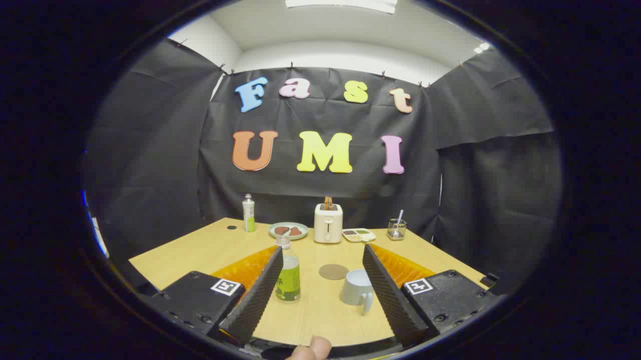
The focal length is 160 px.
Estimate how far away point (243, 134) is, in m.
0.93
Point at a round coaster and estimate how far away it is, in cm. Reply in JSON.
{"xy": [333, 271], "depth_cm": 43.0}
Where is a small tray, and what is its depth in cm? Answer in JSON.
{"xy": [359, 234], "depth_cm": 75.3}
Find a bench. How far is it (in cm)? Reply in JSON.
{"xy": [200, 250], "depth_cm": 40.8}
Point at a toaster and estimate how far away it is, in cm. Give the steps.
Pixel: (327, 223)
Endpoints: (314, 223), (341, 223)
Apparent span = 341 - 314 = 27 px
True span ≈ 11.6 cm
Distance from the camera = focal length * true span / apparent span = 160 * 11.6 / 27 = 68.7 cm
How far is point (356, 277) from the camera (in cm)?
28.7
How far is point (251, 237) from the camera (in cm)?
64.4
